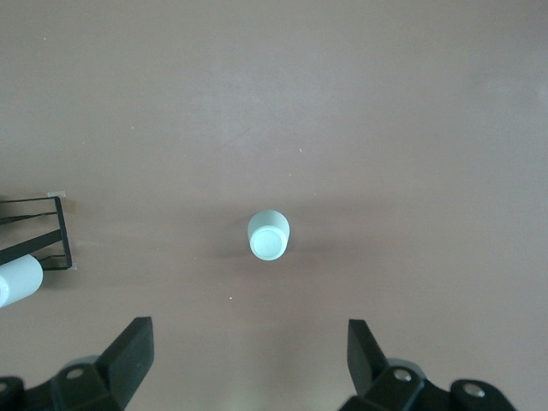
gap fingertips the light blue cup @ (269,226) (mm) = 346
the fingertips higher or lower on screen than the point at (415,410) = higher
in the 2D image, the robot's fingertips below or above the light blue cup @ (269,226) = below
